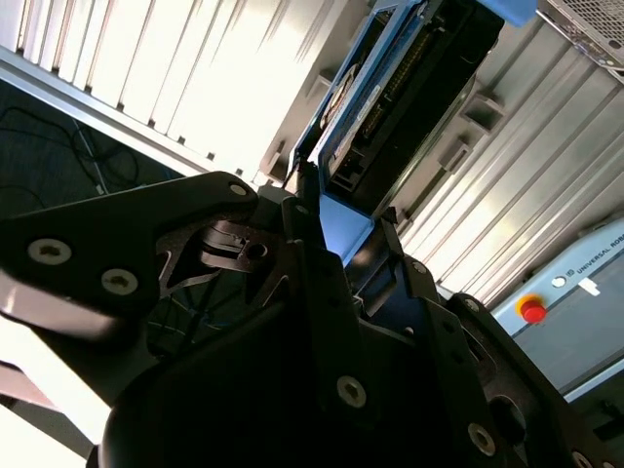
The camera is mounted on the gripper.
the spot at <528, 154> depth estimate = 46 cm
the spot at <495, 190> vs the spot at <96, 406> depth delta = 42 cm
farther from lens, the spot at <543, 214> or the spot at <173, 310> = the spot at <173, 310>
